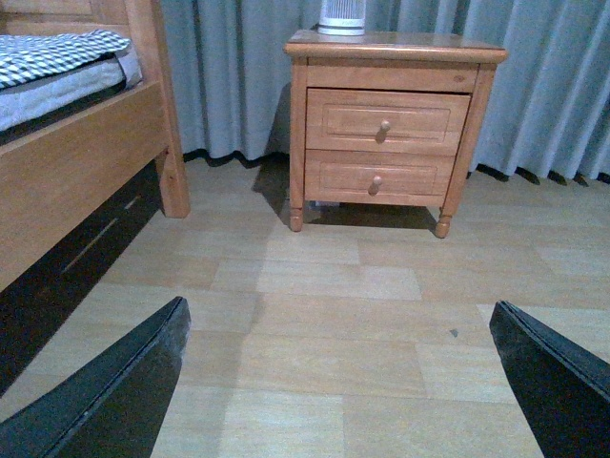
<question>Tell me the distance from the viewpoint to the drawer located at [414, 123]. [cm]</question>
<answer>Roughly 88.7 cm.</answer>
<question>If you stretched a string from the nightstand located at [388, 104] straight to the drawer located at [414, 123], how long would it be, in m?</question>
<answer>Roughly 0.077 m.</answer>
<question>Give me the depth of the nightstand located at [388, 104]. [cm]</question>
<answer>Roughly 86.9 cm.</answer>
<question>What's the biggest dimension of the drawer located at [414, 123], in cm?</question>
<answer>Roughly 36.3 cm.</answer>
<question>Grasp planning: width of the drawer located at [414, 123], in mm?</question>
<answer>Roughly 136 mm.</answer>
